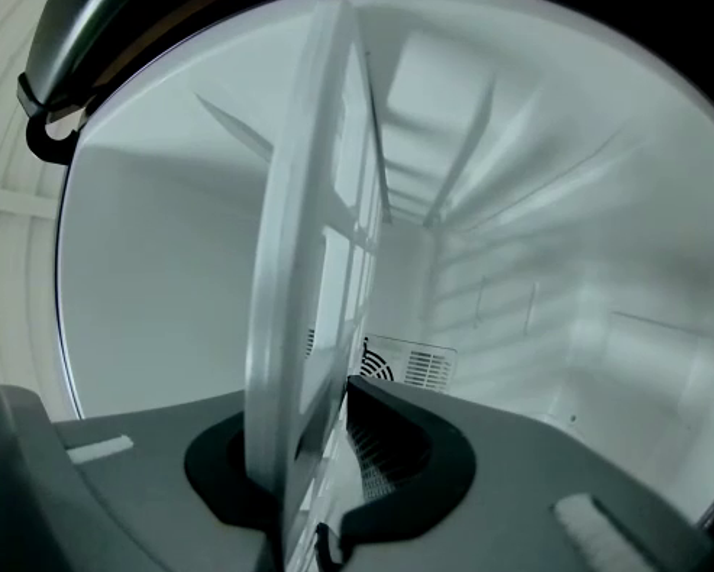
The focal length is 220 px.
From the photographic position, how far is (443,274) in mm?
220

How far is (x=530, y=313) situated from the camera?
0.20 meters

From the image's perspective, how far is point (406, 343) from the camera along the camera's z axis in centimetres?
23.2

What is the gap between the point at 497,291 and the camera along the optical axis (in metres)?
0.21

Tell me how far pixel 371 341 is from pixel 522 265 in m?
0.18

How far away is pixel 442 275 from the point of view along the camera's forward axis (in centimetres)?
22.0

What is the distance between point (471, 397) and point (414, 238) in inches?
7.44

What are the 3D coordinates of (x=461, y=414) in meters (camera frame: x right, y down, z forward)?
(0.039, 0.048, 0.072)

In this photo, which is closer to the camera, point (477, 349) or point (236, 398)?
point (236, 398)

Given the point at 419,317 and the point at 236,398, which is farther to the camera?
the point at 419,317

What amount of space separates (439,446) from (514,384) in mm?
230

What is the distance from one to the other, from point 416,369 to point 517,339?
0.379 ft

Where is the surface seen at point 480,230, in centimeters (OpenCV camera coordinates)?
(12.7, -5.5, 20.8)

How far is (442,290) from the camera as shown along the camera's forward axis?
8.72 inches

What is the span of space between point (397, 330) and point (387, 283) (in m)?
0.05

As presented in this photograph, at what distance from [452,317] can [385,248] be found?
101 mm

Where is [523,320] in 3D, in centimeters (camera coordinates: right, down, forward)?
(17.9, 3.9, 20.7)

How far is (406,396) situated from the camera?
0.09 meters

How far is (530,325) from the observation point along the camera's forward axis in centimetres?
20.6

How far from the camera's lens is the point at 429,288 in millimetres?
224

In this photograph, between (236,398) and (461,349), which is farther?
(461,349)
